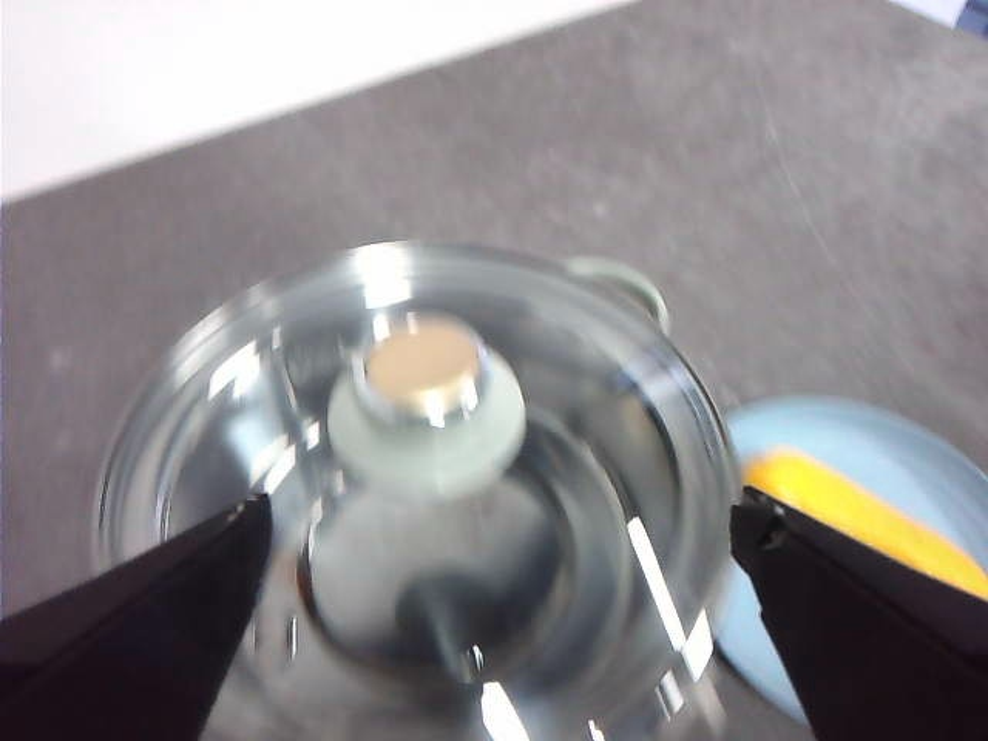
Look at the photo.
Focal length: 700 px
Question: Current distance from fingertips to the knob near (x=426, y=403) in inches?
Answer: It's 3.9 inches.

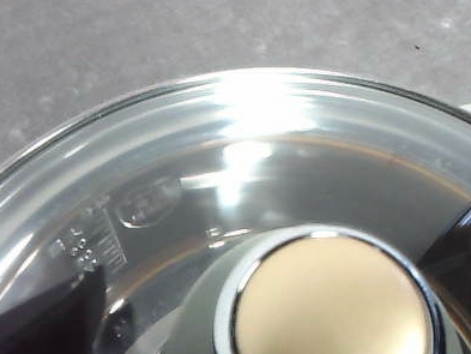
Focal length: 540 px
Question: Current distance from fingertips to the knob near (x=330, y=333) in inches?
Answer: It's 1.1 inches.

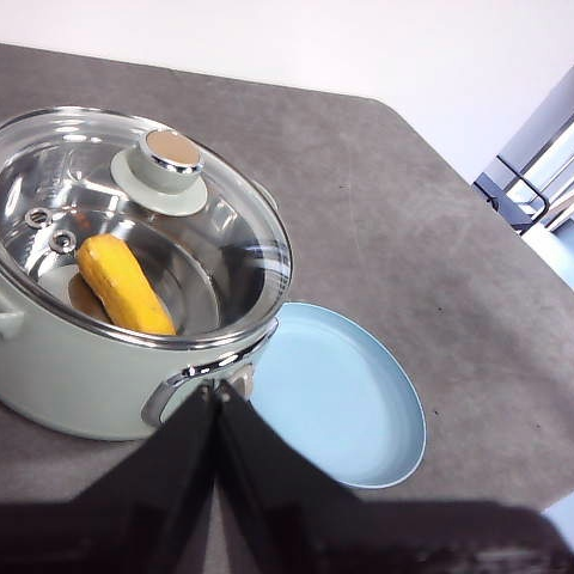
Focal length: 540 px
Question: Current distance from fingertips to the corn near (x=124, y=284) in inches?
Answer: It's 11.1 inches.

